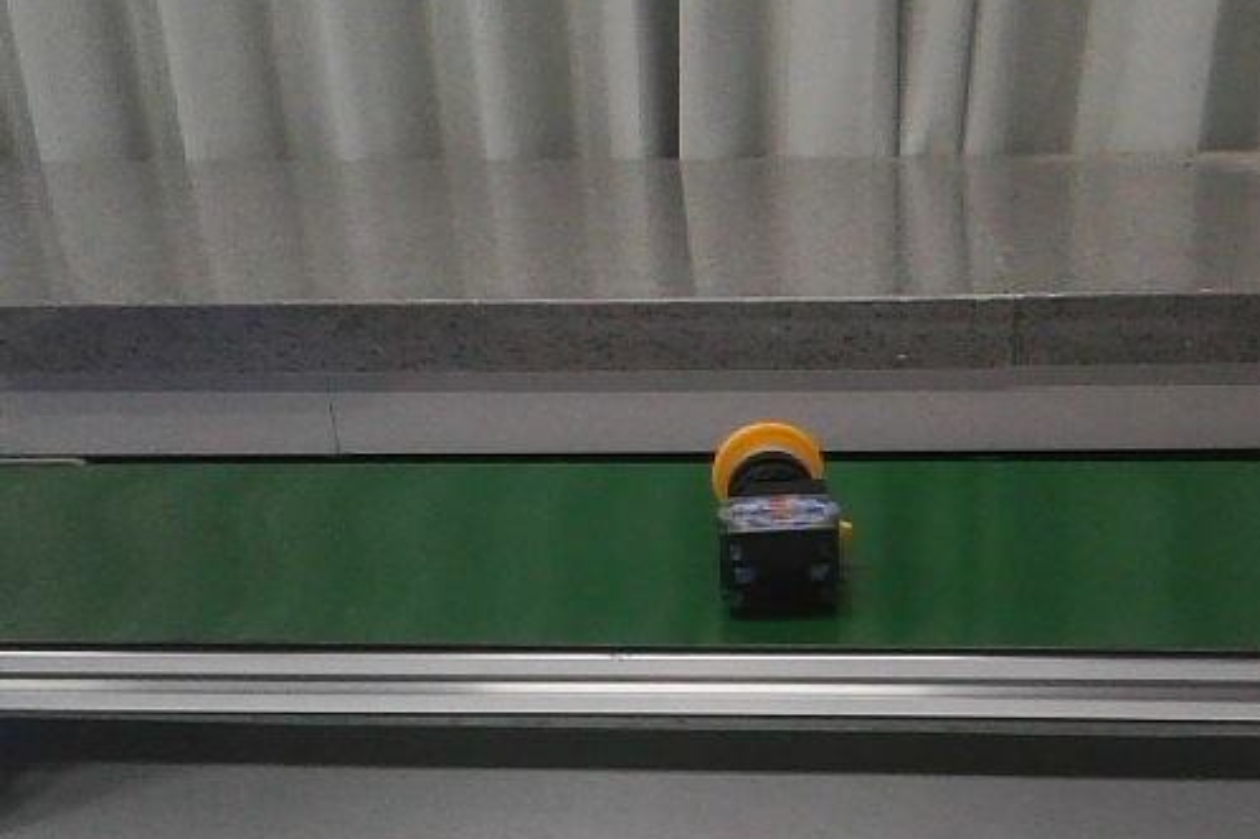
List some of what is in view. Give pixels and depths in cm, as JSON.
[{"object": "white pleated curtain", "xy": [97, 67], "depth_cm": 125.0}, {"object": "green conveyor belt", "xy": [414, 556], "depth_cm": 41.9}, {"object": "grey stone slab bench", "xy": [115, 267], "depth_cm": 129.8}, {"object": "aluminium conveyor front rail", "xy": [414, 688], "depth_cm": 36.9}]
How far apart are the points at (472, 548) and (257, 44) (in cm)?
107.8
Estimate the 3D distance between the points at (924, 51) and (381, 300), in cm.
73.0
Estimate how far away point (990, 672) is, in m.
0.361
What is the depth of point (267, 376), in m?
0.695
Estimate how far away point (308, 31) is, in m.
1.289
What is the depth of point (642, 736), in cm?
44.1
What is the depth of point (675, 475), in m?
0.481
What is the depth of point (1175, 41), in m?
1.190
